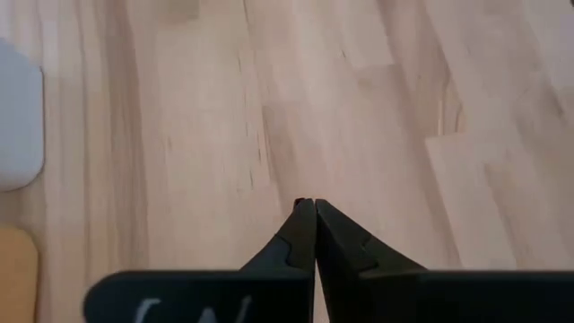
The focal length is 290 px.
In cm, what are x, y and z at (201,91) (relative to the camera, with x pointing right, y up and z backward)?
(-8.1, 6.7, -26.7)

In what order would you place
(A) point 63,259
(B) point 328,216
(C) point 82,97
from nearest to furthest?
(B) point 328,216 → (A) point 63,259 → (C) point 82,97

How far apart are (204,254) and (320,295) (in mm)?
99

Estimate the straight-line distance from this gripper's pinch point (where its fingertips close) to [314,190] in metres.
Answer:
0.141

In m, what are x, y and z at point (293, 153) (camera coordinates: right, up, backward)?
(0.004, 0.009, -0.256)

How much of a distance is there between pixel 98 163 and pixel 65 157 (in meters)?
0.029

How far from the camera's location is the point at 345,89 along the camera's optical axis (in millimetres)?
271

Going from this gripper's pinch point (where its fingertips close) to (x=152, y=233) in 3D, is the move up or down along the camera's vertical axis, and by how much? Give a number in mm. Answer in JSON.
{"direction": "down", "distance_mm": 38}

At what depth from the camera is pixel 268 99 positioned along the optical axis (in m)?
0.267

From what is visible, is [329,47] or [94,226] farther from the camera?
[329,47]

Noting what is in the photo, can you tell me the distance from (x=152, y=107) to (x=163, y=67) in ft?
0.134

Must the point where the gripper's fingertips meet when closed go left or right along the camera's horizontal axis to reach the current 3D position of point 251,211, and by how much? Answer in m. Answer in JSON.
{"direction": "left", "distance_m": 0.042}

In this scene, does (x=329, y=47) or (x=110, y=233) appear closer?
(x=110, y=233)

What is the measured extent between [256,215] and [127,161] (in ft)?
0.400

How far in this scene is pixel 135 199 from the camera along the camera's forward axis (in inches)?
9.59

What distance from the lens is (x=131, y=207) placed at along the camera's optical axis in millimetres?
242

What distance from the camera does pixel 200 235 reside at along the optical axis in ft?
0.783

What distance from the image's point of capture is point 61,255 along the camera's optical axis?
23.1cm

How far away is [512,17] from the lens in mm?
292

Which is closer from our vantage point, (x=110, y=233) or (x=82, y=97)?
(x=110, y=233)

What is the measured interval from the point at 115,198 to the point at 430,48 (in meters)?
0.321

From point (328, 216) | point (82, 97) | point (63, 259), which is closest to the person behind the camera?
point (328, 216)

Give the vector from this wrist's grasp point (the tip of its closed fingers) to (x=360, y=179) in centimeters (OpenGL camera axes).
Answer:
(5.2, 0.6, -14.3)

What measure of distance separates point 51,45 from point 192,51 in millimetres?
135

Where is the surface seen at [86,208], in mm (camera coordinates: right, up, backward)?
(-170, -37, -240)

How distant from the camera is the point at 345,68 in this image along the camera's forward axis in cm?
27.6

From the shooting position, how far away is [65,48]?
0.274 metres
